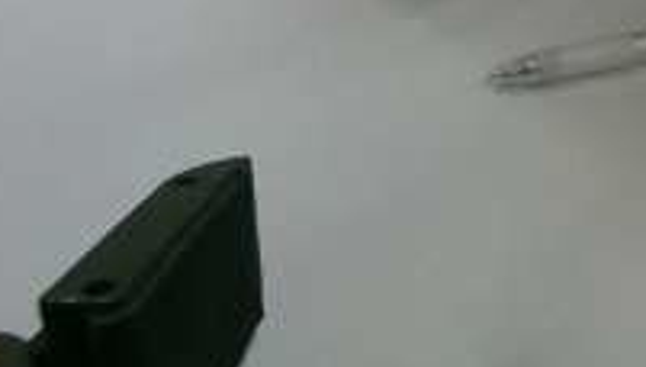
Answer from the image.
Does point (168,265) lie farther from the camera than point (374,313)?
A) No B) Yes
A)
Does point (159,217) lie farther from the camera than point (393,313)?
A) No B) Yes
A)
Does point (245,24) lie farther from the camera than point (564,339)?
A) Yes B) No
A)
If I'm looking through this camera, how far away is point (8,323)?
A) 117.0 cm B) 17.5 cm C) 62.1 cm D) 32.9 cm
B)
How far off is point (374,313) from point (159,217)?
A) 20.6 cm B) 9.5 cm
B)
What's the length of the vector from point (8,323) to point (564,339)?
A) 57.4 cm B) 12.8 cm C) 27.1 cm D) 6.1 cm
B)
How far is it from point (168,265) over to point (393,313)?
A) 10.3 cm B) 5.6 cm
A)
